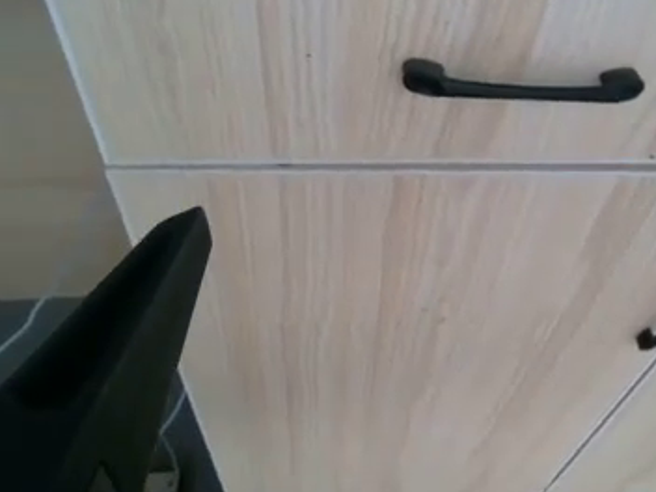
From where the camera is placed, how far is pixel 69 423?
0.075m

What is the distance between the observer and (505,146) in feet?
1.274

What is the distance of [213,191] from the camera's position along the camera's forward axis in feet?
1.316

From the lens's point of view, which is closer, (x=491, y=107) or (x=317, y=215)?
(x=491, y=107)

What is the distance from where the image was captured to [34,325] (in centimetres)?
117.8

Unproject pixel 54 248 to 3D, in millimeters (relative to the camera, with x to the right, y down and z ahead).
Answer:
(-446, 5, 1089)

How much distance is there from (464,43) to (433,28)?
0.83 inches

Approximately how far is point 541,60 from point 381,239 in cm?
18.0

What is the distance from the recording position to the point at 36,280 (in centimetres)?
115.4

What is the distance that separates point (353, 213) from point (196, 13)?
179 mm

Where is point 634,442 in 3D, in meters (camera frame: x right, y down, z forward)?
(0.406, 0.261, 0.764)

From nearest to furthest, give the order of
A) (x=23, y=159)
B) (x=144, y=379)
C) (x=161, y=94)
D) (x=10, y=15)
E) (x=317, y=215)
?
(x=144, y=379) → (x=161, y=94) → (x=317, y=215) → (x=10, y=15) → (x=23, y=159)

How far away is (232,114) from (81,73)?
75mm

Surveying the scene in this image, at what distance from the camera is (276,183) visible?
15.80 inches

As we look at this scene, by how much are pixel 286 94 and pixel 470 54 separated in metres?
0.103

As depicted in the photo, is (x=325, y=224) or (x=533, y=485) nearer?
(x=325, y=224)

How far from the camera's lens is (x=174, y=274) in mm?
104

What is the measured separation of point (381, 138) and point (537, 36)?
108 mm

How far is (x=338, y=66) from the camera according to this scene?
0.328 metres

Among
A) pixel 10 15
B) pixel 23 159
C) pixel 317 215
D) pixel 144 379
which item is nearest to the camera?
pixel 144 379

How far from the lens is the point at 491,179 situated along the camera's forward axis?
41.3 cm

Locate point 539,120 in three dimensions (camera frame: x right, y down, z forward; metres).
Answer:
(0.133, -0.079, 0.370)

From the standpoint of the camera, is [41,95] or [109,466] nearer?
[109,466]
